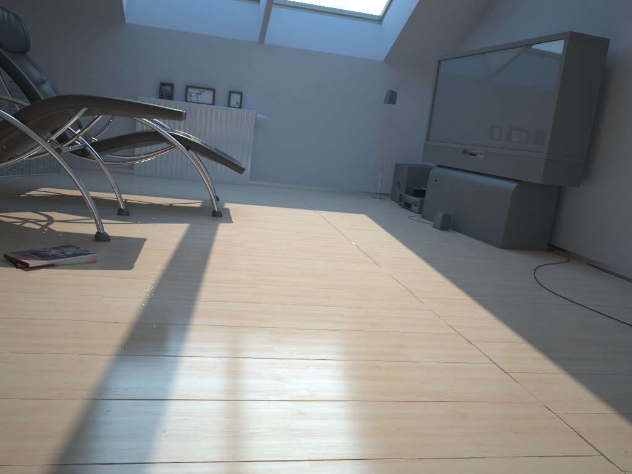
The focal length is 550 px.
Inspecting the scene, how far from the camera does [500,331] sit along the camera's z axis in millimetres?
2087

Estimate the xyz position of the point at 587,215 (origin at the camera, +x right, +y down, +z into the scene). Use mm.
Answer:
(1837, -148, 3699)

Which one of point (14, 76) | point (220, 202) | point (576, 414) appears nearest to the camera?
point (576, 414)

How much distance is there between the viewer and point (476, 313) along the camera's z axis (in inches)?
89.6

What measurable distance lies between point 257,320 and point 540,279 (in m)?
1.85

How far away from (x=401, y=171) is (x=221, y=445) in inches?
196

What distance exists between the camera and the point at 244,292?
2199 mm

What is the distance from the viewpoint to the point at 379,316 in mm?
2103

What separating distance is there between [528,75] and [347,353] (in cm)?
286

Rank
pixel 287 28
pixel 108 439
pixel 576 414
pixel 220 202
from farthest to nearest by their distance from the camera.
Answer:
1. pixel 287 28
2. pixel 220 202
3. pixel 576 414
4. pixel 108 439

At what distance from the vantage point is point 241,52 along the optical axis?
5743 millimetres

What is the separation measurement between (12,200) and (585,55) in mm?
3773

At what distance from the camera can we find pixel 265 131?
5967mm

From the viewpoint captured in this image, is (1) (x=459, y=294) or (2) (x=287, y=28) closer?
(1) (x=459, y=294)

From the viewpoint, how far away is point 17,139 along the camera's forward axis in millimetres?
2790

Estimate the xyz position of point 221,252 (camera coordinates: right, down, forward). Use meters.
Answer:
(-0.49, 0.08, 2.81)

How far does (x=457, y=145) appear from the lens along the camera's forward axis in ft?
14.9

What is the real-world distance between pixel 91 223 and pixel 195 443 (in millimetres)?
2305

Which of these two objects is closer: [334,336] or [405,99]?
[334,336]

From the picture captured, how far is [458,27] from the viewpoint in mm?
5502

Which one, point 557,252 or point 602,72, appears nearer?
point 602,72

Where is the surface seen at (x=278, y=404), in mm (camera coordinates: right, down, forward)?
(-92, 413, 1348)

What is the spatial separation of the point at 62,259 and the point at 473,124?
3.27 meters
